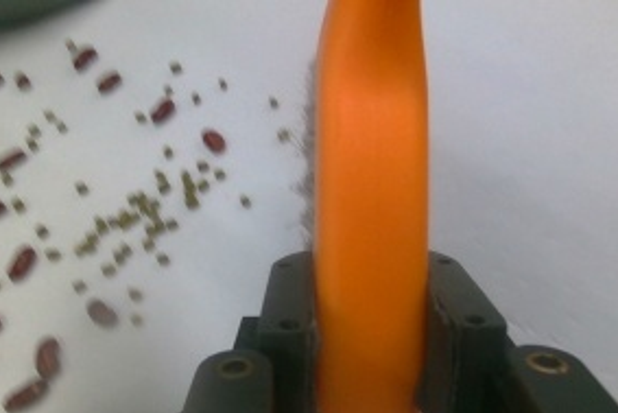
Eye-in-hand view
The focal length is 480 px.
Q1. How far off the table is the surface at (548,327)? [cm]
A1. Approximately 0.0 cm

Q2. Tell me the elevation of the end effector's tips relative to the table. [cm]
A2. Approximately 7.2 cm

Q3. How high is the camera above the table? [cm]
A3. Approximately 17.3 cm

